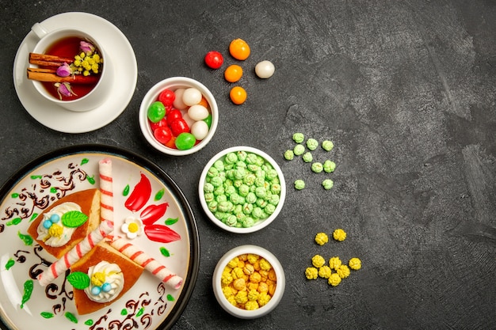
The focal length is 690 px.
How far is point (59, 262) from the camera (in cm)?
75.9
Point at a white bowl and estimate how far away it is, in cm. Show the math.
Location: (257, 223)
Edges: (219, 153), (265, 226)
Span in the image = sqrt((265 - 219)^2 + (226 - 153)^2) = 86 px
True span ≈ 10.3 cm
Distance = focal length * true span / span in the image = 690 * 10.3 / 86 = 82.6 cm
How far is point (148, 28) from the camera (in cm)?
85.1
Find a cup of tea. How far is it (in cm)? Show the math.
Location: (70, 68)
Edges: (31, 28), (103, 101)
Span in the image = sqrt((103 - 31)^2 + (101 - 28)^2) = 103 px
True span ≈ 11.6 cm
Distance = focal length * true span / span in the image = 690 * 11.6 / 103 = 77.7 cm
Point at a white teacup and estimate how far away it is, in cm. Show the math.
Location: (104, 73)
Edges: (39, 23), (100, 104)
Span in the image = sqrt((100 - 39)^2 + (104 - 23)^2) = 101 px
True span ≈ 11.4 cm
Distance = focal length * true span / span in the image = 690 * 11.4 / 101 = 77.9 cm
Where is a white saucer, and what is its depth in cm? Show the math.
Location: (102, 111)
Edges: (29, 112), (127, 41)
Span in the image = sqrt((127 - 29)^2 + (112 - 41)^2) = 121 px
True span ≈ 14.1 cm
Distance = focal length * true span / span in the image = 690 * 14.1 / 121 = 80.4 cm
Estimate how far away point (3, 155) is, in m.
0.835
